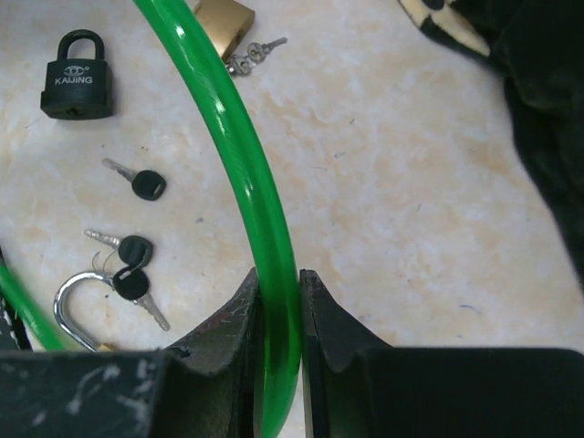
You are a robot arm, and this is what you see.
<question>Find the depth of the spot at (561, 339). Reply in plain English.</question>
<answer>Its depth is about 36 cm.</answer>
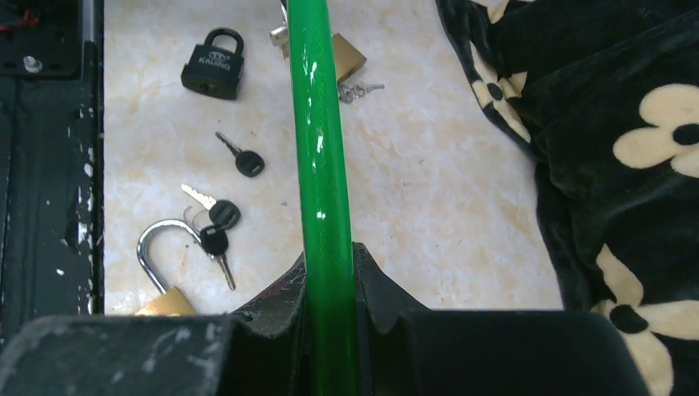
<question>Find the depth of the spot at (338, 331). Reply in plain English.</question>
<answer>Its depth is about 9 cm.</answer>
